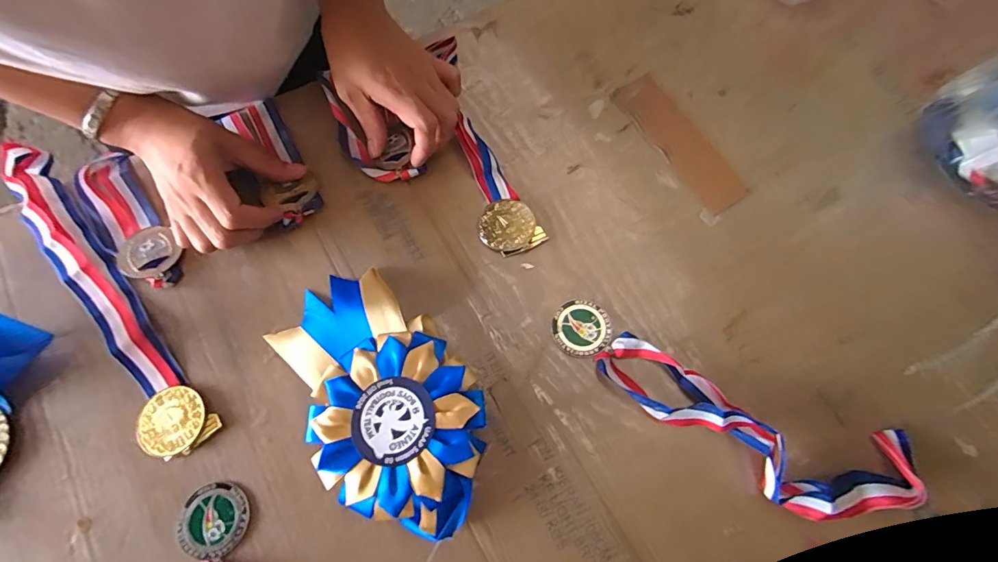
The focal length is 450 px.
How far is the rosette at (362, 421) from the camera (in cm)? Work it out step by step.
Edges: (304, 300), (471, 501)
Actual size ≈ 19.7 cm
Size in pixels = √((471 - 304)² + (501 - 300)²) = 261 px
Distance = focal length · actual size / size in pixels = 450 · 19.7 / 261 = 34.0 cm
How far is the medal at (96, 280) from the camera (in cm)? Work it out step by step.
Edges: (0, 147), (193, 450)
Actual size ≈ 29.3 cm
Size in pixels = √((193 - 0)² + (450 - 147)²) = 359 px
Distance = focal length · actual size / size in pixels = 450 · 29.3 / 359 = 36.7 cm
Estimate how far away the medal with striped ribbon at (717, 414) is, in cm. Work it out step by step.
Edges: (557, 344), (927, 498)
Actual size ≈ 30.7 cm
Size in pixels = √((927 - 557)² + (498 - 344)²) = 401 px
Distance = focal length · actual size / size in pixels = 450 · 30.7 / 401 = 34.5 cm
